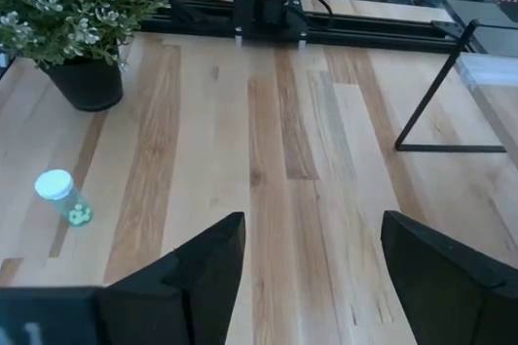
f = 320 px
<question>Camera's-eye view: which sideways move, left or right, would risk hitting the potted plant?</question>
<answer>left</answer>
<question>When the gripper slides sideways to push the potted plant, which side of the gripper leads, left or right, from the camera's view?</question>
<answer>left</answer>
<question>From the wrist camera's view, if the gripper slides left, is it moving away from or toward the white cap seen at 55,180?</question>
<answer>toward</answer>
